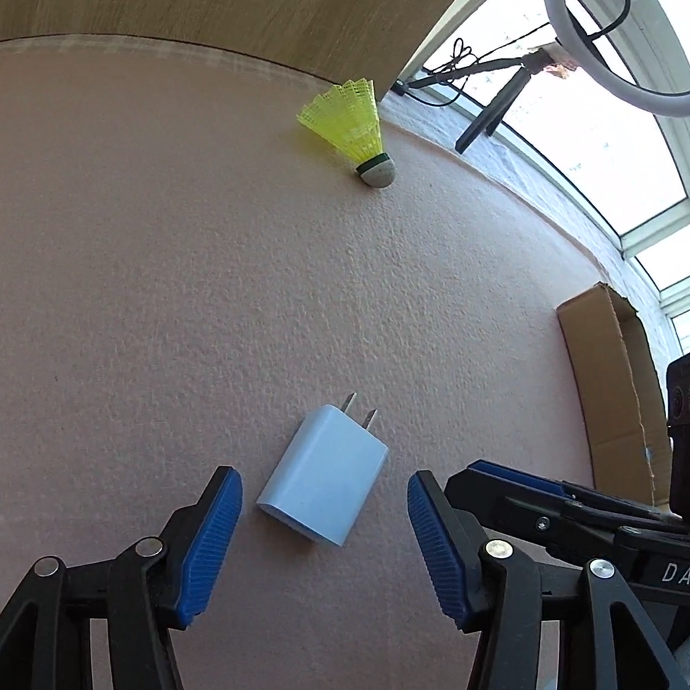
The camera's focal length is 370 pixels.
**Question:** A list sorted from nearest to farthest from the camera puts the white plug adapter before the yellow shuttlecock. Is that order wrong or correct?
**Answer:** Correct.

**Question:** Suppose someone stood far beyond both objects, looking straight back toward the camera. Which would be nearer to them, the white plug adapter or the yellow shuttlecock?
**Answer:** The yellow shuttlecock.

